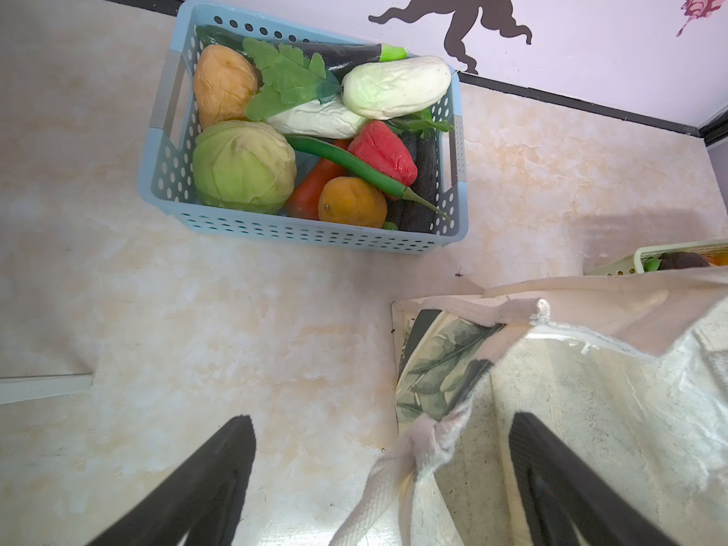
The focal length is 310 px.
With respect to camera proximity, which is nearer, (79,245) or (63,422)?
(63,422)

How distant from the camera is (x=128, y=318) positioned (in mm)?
304

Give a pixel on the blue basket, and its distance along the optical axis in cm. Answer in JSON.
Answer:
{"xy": [307, 231], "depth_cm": 30.0}

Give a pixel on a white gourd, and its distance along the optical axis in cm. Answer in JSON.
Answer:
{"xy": [394, 88], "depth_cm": 29.5}

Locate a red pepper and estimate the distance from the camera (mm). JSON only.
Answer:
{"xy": [382, 151], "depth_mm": 313}

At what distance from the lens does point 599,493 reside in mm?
63

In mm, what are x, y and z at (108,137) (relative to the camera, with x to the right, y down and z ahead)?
(-272, -136, 335)

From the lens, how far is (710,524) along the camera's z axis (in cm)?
19.9

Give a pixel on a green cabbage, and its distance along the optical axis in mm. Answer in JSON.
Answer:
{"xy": [243, 165], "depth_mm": 268}

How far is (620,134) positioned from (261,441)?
0.70m

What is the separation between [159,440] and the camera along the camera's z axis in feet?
0.95

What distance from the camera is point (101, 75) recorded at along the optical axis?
347mm

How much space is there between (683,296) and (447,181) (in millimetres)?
248

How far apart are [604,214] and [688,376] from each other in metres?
0.37

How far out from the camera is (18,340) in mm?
285

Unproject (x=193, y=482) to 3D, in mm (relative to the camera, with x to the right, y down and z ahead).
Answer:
(-38, 43, 72)

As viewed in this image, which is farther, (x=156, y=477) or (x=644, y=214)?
(x=644, y=214)

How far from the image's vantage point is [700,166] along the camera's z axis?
21.23 inches

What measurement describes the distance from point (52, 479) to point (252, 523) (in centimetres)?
16.4

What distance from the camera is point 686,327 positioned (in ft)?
0.44

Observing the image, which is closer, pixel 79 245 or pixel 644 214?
pixel 79 245
